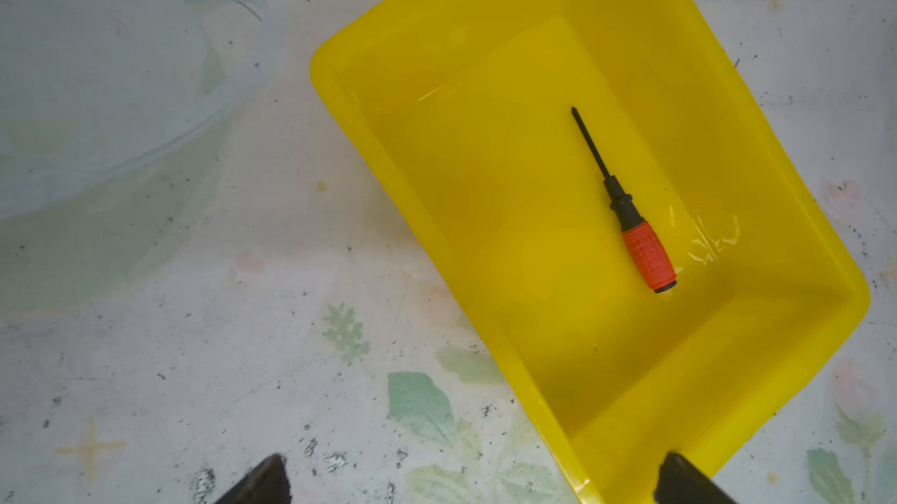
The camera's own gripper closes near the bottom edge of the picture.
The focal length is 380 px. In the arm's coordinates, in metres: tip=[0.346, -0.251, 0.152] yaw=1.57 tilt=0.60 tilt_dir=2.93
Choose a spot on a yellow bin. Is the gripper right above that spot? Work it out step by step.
Yellow bin: at (475, 203)
Going straight down, the gripper lands at: (441, 384)
Error right in the picture ~ 0.021 m
Error up in the picture ~ 0.104 m
Picture right, in the arm's axes = (cos(yaw), sin(yaw)) = (cos(1.57), sin(1.57)) = (0.001, 1.000)
Picture up, in the arm's axes = (-sin(yaw), cos(yaw)) = (-1.000, 0.001)
Move = error right * picture right + error up * picture up = 0.021 * (0.001, 1.000) + 0.104 * (-1.000, 0.001) = (-0.104, 0.021) m
New position = tip + move = (0.346, -0.251) + (-0.104, 0.021) = (0.242, -0.230) m
Length of the move = sqrt((-0.104)**2 + 0.021**2) = 0.106 m
Lined up (within 0.02 m)? 0.106 >= 0.02, so no
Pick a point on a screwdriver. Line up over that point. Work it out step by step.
Screwdriver: at (629, 214)
Going straight down, the gripper lands at: (441, 384)
Error right in the picture ~ 0.117 m
Error up in the picture ~ 0.097 m
Picture right, in the arm's axes = (cos(yaw), sin(yaw)) = (cos(1.57), sin(1.57)) = (0.001, 1.000)
Picture up, in the arm's axes = (-sin(yaw), cos(yaw)) = (-1.000, 0.001)
Move = error right * picture right + error up * picture up = 0.117 * (0.001, 1.000) + 0.097 * (-1.000, 0.001) = (-0.097, 0.117) m
New position = tip + move = (0.346, -0.251) + (-0.097, 0.117) = (0.249, -0.134) m
Length of the move = sqrt((-0.097)**2 + 0.117**2) = 0.152 m
Lined up to begin with (within 0.02 m)? 0.152 >= 0.02, so no
